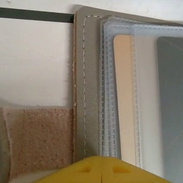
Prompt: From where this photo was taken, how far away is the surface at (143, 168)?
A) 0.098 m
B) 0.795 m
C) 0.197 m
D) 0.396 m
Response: A) 0.098 m

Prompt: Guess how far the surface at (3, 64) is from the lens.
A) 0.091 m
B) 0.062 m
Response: A) 0.091 m

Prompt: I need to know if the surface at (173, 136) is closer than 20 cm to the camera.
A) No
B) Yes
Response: B) Yes

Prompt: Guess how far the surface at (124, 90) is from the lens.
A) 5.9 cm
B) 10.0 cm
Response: B) 10.0 cm

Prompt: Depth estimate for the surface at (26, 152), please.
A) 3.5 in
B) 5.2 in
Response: A) 3.5 in

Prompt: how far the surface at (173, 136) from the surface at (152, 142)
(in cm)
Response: 1.0 cm

